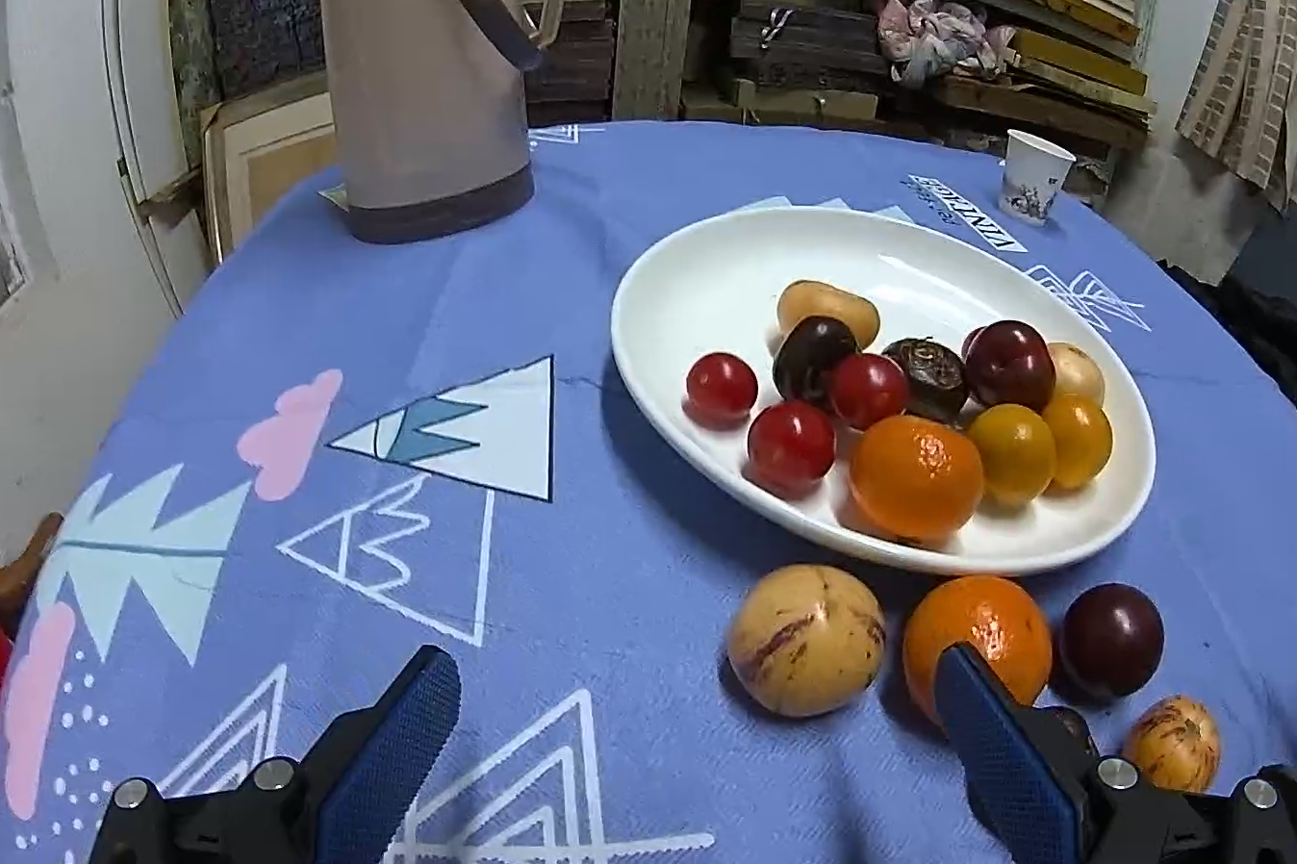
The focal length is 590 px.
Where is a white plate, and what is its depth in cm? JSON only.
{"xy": [703, 293], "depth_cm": 29.2}
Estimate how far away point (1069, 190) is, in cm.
128.2
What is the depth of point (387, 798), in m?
0.077
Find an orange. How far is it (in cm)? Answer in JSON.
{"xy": [917, 480], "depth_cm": 17.5}
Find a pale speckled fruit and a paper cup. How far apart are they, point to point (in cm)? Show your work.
Pale speckled fruit: at (804, 636), depth ≈ 14.8 cm
Paper cup: at (1034, 163), depth ≈ 43.4 cm
Offset across the image ≈ 44.8 cm
Depth offset = 43.4 − 14.8 = 28.6 cm
Straight-line distance = √(offset across the image² + depth offset²) = √(44.8² + 28.6²) = 53.2 cm
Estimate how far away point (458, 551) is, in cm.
19.7
